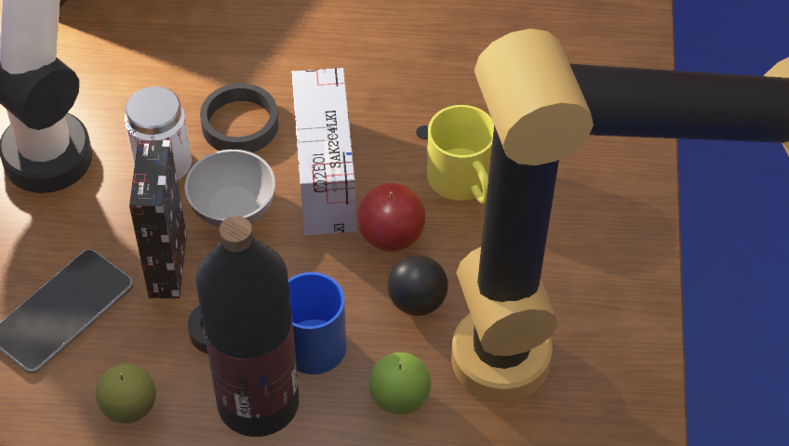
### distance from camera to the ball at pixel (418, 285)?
Around 1.83 meters.

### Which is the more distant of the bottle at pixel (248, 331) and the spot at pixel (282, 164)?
The spot at pixel (282, 164).

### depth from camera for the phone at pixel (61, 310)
Around 1.88 meters.

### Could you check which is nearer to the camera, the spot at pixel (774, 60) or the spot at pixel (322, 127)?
The spot at pixel (322, 127).

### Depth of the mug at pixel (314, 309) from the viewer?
Around 1.86 meters.

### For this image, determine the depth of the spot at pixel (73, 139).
Around 1.99 meters.

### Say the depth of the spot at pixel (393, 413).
Around 1.79 meters.

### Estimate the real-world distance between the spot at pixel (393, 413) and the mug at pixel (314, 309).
Around 0.15 meters.

